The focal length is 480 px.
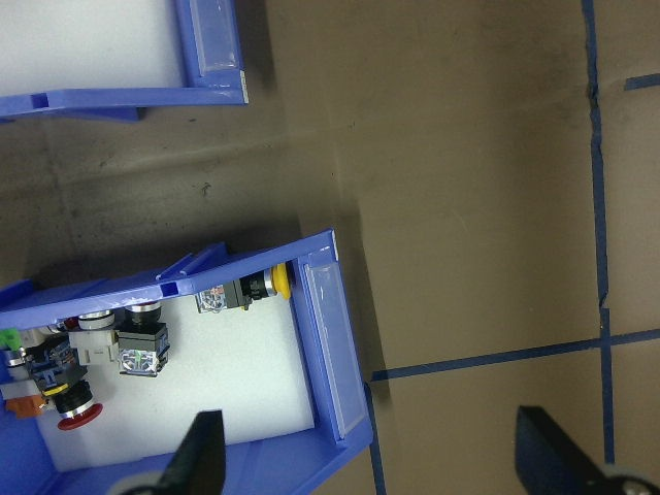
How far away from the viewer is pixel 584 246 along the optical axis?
0.45 metres

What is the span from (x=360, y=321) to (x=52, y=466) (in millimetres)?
329

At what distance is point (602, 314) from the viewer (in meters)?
0.46

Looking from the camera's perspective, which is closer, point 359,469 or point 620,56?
point 620,56

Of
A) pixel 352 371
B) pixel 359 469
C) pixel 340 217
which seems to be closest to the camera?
pixel 352 371

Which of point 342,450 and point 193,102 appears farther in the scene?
point 342,450

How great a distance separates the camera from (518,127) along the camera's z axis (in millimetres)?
426

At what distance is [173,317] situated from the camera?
43.2 centimetres

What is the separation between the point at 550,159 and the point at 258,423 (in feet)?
1.19

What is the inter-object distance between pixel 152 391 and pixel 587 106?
0.48 meters

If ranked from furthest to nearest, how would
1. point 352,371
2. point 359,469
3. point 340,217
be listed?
point 359,469
point 340,217
point 352,371

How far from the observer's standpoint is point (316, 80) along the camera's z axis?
41.9 cm

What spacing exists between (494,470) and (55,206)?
1.657ft

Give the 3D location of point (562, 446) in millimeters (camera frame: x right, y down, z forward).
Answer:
(57, 50, 120)

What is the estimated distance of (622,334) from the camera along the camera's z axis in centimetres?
46.4

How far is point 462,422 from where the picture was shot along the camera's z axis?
48.2 centimetres

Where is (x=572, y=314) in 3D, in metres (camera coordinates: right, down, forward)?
(0.231, 0.065, 0.460)

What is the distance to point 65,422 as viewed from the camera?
413mm

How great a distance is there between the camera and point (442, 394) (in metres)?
0.48

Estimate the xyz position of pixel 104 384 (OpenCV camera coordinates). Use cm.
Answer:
(-21.5, 12.9, 44.7)

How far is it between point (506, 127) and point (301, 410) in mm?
320

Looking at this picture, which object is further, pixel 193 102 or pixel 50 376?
pixel 50 376

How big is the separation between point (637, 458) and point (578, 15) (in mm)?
439
